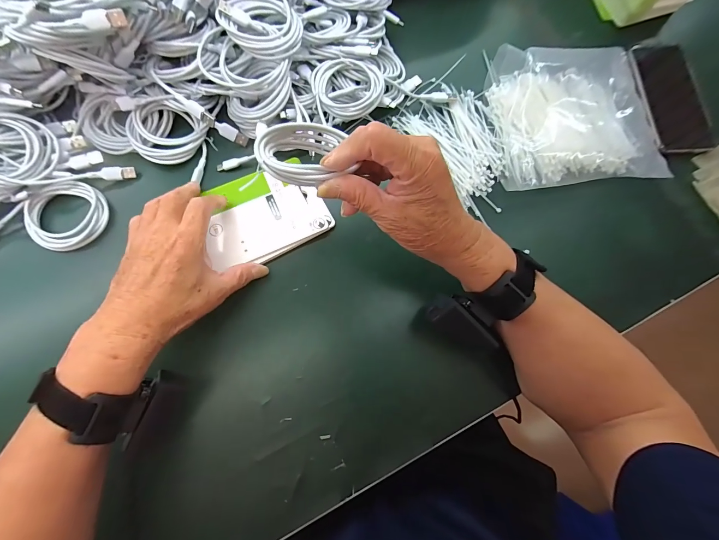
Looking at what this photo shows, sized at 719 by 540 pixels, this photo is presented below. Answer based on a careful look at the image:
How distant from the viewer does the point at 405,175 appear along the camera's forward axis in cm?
22.1

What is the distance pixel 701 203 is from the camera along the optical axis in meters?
0.351

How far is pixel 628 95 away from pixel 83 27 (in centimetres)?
56.5

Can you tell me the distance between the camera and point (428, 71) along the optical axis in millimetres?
414

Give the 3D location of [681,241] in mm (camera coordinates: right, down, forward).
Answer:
(375, -33, 372)

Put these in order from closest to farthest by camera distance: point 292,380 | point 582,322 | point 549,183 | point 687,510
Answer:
point 687,510
point 582,322
point 292,380
point 549,183

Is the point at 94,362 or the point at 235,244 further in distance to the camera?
the point at 235,244

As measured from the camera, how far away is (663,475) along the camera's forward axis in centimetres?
22.1

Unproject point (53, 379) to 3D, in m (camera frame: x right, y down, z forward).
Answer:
(-0.228, 0.081, 0.238)

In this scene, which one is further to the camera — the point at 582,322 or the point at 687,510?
the point at 582,322

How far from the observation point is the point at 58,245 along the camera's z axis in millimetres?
340

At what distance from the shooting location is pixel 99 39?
1.017ft

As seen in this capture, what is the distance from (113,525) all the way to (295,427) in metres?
0.171

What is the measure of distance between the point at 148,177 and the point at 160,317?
20.7 centimetres

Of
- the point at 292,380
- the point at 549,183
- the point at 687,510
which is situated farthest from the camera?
the point at 549,183

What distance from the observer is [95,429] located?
0.769 ft

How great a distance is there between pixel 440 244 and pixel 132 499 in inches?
13.95

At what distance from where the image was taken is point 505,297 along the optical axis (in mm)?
266

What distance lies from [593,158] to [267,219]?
0.382 metres

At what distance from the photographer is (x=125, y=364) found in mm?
247

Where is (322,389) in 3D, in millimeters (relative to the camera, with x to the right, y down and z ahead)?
(-39, 125, 332)

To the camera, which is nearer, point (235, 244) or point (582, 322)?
point (582, 322)

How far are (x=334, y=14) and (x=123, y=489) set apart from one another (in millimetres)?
543
